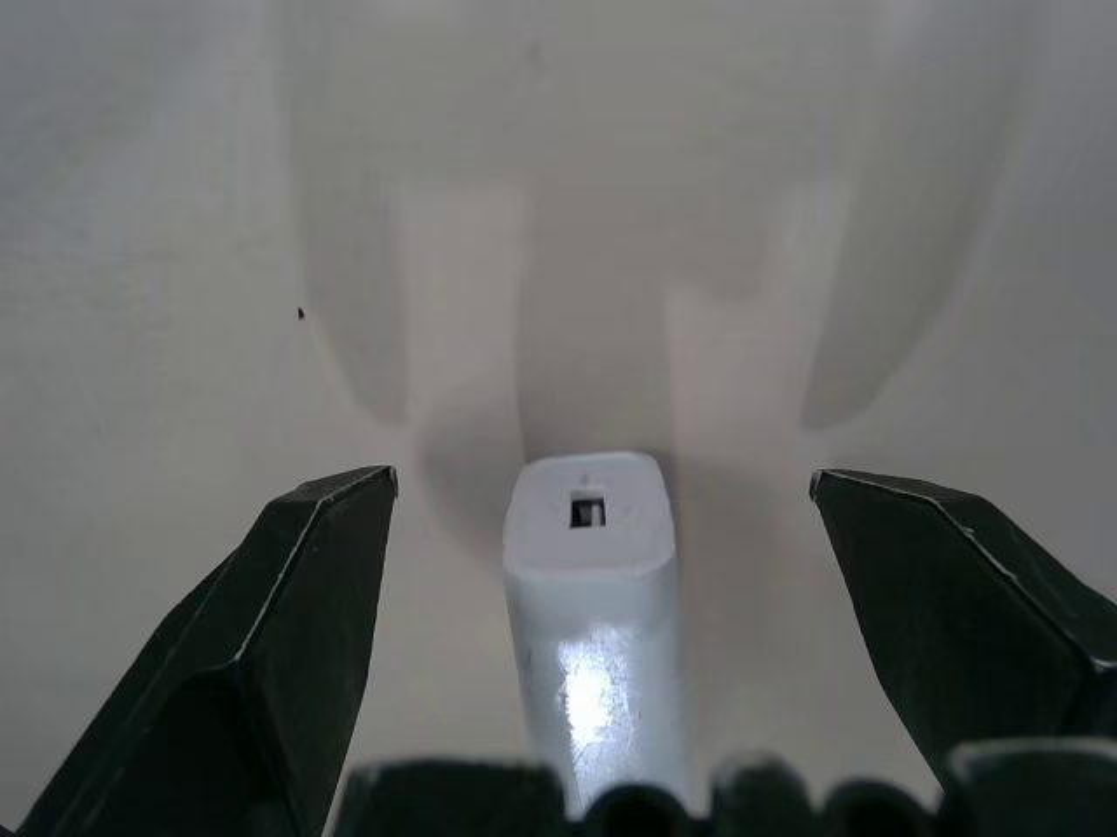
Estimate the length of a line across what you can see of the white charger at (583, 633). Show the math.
True size: about 2.3 cm
Opposite edges: (514, 639), (681, 626)
Size in pixels = sqrt((681 - 514)^2 + (639 - 626)^2) = 168 px
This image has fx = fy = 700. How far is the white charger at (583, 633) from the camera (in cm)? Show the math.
Depth = focal length * true size / size in pixels = 700 * 2.3 / 168 = 9.6 cm
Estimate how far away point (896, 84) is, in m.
0.093
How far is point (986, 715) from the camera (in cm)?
6.9
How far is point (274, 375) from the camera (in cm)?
11.5
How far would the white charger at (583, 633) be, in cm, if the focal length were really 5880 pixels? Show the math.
Depth = focal length * true size / size in pixels = 5880 * 2.3 / 168 = 80.5 cm
